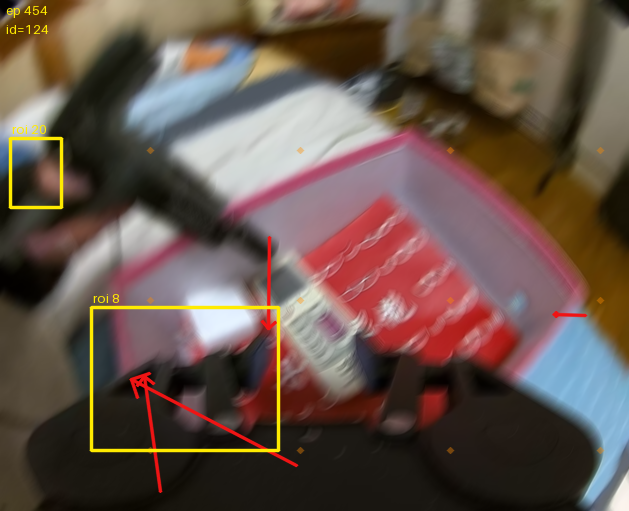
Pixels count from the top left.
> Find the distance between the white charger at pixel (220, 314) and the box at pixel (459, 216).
about 24.2 centimetres
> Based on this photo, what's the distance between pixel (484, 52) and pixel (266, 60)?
about 88.8 centimetres
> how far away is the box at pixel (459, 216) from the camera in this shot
about 24.8 centimetres
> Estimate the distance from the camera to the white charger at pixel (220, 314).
about 26.3 centimetres
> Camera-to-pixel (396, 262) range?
about 28.8 centimetres
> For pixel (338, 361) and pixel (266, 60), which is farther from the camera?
pixel (266, 60)
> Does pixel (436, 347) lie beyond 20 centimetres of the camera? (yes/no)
yes
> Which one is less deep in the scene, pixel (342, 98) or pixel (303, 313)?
pixel (303, 313)
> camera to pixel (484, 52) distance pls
about 77.2 centimetres
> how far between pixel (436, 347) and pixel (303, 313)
about 12.6 centimetres
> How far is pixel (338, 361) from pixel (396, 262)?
about 11.6 centimetres
